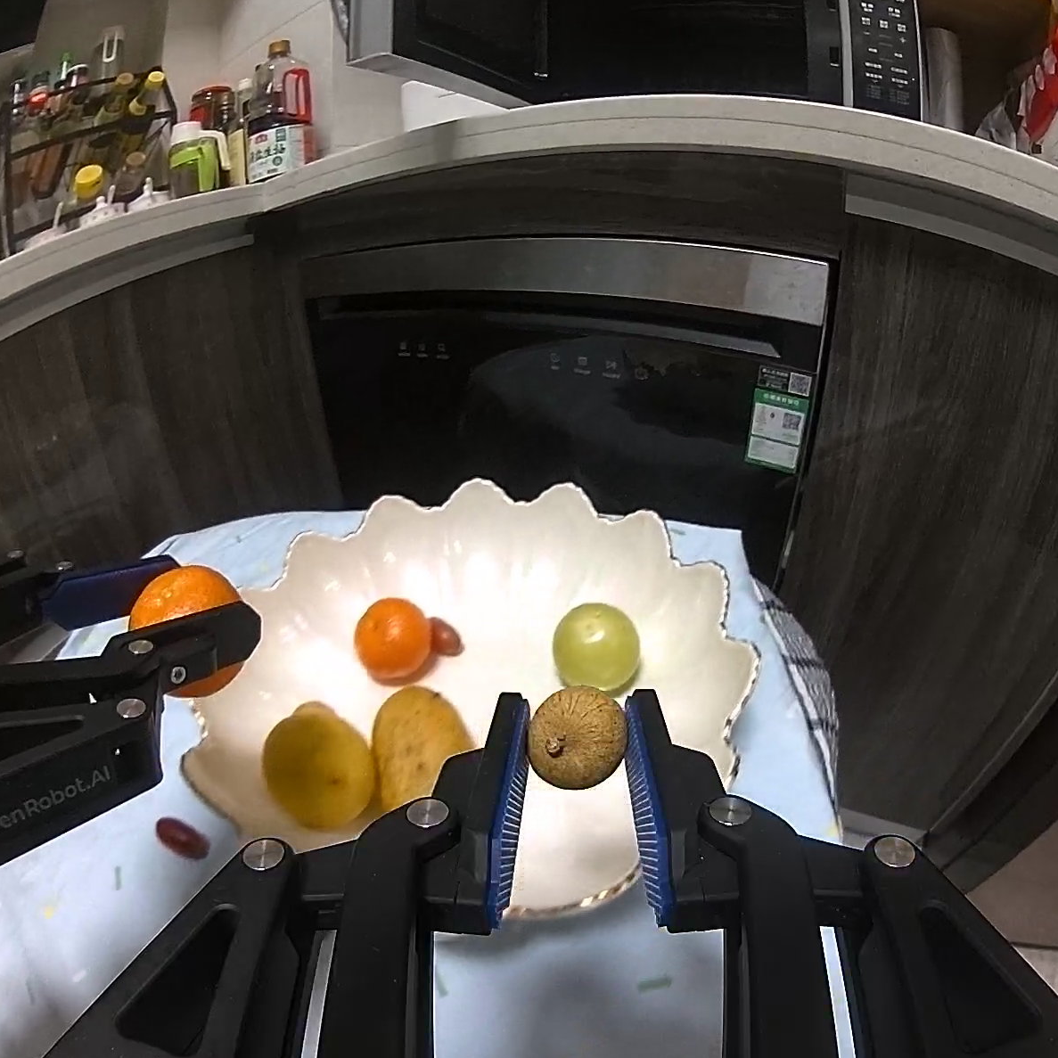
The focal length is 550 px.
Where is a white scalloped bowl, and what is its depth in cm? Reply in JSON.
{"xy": [485, 562], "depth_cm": 35.8}
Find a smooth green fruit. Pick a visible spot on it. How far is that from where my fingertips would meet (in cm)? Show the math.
Where the fingertips would meet: at (579, 714), depth ≈ 12.9 cm
Smooth green fruit: at (594, 643), depth ≈ 27.8 cm
Forward = object depth - fingertip depth = 27.8 - 12.9 = 14.9 cm
Right of the fingertips ≈ 0.9 cm
Down from the fingertips ≈ 0.4 cm
Straight-line distance = √(forward² + right² + down²) = √(14.9² + 0.9² + 0.4²) = 14.9 cm
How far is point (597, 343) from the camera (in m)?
0.444
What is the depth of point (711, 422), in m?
0.436
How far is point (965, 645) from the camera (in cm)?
41.9
